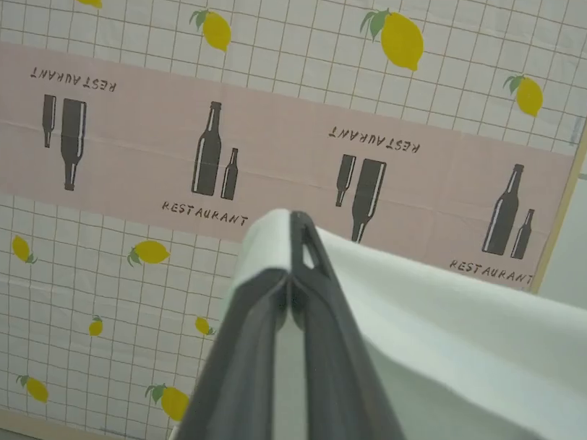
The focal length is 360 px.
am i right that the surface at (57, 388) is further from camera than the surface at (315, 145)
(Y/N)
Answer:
Y.
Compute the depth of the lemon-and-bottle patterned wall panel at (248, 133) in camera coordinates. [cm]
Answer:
Roughly 68cm.
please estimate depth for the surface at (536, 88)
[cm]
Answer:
Roughly 66cm.
